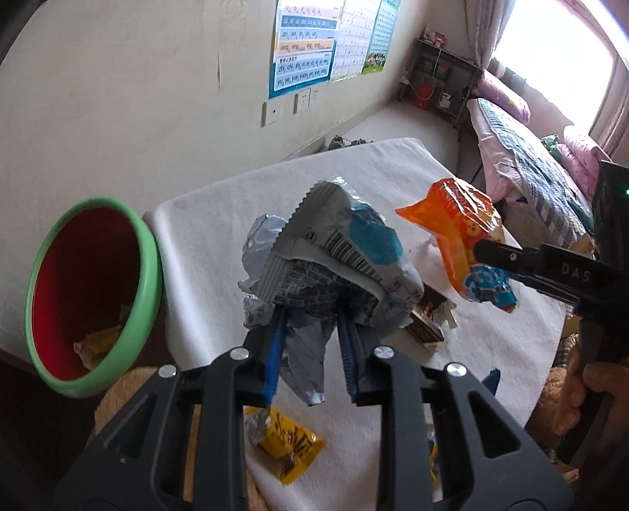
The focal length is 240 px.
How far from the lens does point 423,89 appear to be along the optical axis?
1730 mm

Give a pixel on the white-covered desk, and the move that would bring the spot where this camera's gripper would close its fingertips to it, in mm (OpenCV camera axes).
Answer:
(220,220), offset (-109, -68, 140)

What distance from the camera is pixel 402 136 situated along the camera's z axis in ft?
4.689

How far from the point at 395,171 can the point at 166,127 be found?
0.463 m

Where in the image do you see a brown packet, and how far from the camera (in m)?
[427,326], 0.206 m

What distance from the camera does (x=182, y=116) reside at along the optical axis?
0.412 metres

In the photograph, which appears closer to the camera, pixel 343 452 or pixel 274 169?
pixel 343 452

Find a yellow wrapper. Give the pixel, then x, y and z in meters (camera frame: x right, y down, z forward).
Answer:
(287, 444), at (-0.018, 0.135, 0.125)

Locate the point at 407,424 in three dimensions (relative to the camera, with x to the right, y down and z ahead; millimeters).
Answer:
(24, 44, 46)

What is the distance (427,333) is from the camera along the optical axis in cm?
20.7

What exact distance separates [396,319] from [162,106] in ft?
1.718

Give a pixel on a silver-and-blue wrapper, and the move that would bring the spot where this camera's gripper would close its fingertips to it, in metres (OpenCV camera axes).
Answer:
(326, 252), offset (0.006, -0.033, -0.032)

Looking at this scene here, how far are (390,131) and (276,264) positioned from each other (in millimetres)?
1633

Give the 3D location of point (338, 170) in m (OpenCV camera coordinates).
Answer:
(0.038, -0.120, 0.354)

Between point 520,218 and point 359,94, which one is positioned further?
point 359,94

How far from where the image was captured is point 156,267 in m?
0.201

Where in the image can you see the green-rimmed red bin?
(148, 283)

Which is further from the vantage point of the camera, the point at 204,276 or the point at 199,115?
the point at 199,115

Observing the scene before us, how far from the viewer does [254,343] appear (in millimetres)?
85

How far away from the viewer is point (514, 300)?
0.462ft

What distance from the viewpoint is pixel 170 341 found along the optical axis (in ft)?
0.571
